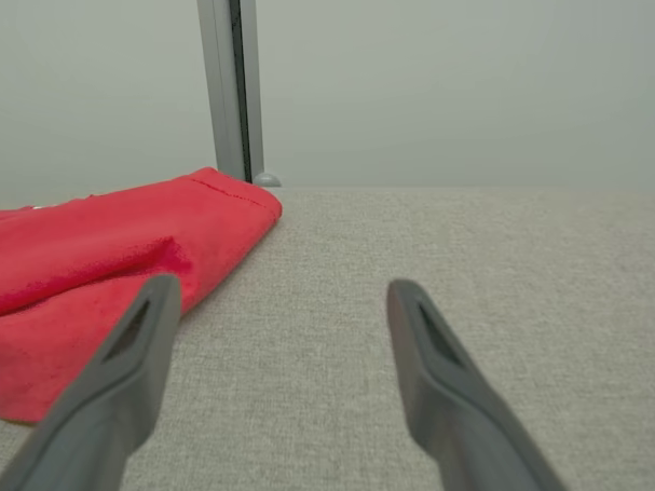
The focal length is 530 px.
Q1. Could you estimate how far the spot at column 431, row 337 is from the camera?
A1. 9.0 cm

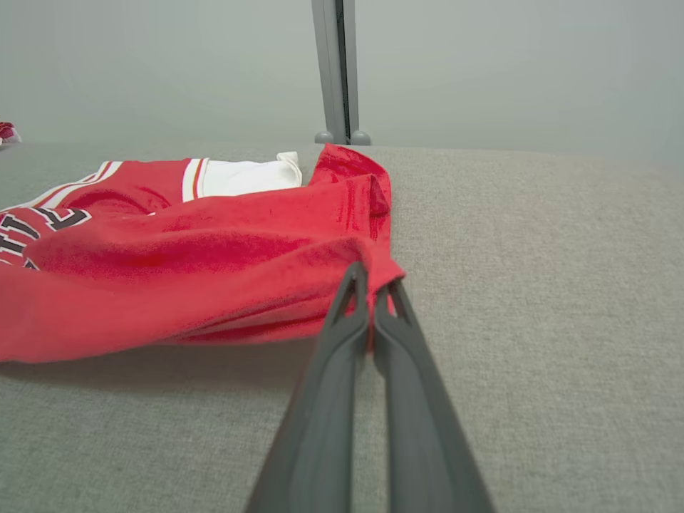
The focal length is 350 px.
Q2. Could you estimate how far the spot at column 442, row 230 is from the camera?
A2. 26.6 cm

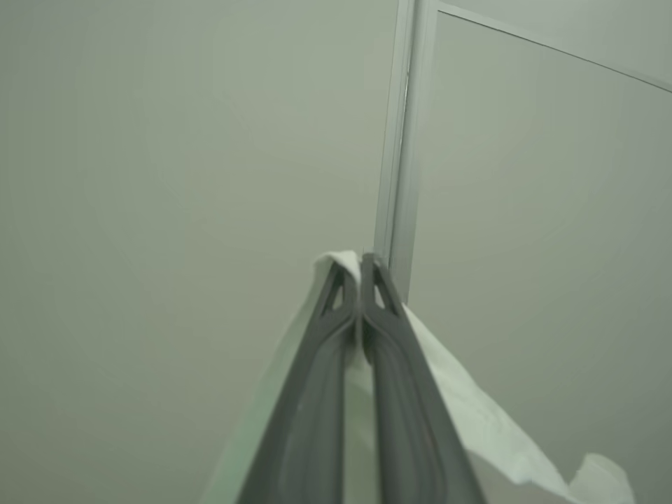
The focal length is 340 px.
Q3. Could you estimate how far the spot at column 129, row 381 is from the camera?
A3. 47.1 cm

